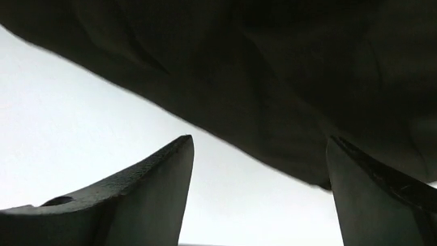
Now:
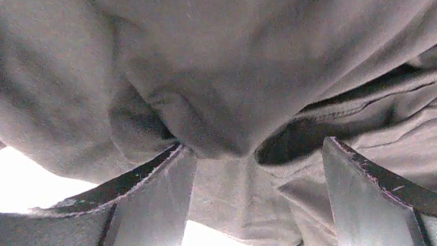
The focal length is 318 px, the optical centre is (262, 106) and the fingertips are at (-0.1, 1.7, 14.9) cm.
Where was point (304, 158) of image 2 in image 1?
[308, 27]
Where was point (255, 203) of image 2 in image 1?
[271, 108]
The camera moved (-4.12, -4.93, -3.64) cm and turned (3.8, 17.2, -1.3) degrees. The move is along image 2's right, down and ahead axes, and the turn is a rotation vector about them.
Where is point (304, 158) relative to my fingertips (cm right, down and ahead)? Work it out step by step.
In image 1: (308, 27)
Lens distortion: small
Without the rotation = (308, 27) rotated by (-3.8, -17.2, 1.3) degrees = (213, 49)
Shift in y = 49 − 158 = -109 px
Pixels from centre = 49 − 106 = -57 px
Depth = (focal length × move down − pixels from centre × move ahead) / shift = (318 × (-4.93) − (-57) × (-3.64)) / (-109) = (-1567.74 − 207.48) / (-109) = -1775.22 / (-109) = 16.3 cm
Right of the camera = (x − centre x) × depth / focal length = (304 − 262) × 16.3 / 318 = 2.2 cm
Down from the camera = (y − centre y) × depth / focal length = (158 − 106) × 16.3 / 318 = 2.7 cm
From the fingertips = (right, down, depth) − fingertips = (2.2, 2.7, 16.3) − (-0.1, 1.7, 14.9) = (2.3, 1.0, 1.4) cm
If I closed now, would that point be between the fingertips? maybe
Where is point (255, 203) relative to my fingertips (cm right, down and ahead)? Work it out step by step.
In image 1: (271, 108)
Lens distortion: small
Without the rotation = (271, 108) rotated by (-3.8, -17.2, 1.3) degrees = (173, 129)
Shift in x = 173 − 255 = -82 px
Pixels from centre = 173 − 262 = -89 px
Depth = (focal length × move right − pixels from centre × move ahead) / shift = (318 × (-4.12) − (-89) × (-3.64)) / (-82) = (-1310.16 − 323.96) / (-82) = -1634.12 / (-82) = 19.9 cm
Right of the camera = (x − centre x) × depth / focal length = (255 − 262) × 19.9 / 318 = -0.4 cm
Down from the camera = (y − centre y) × depth / focal length = (203 − 106) × 19.9 / 318 = 6.1 cm
From the fingertips = (right, down, depth) − fingertips = (-0.4, 6.1, 19.9) − (-0.1, 1.7, 14.9) = (-0.3, 4.4, 5.0) cm
If I closed now, would that point be between the fingertips? no
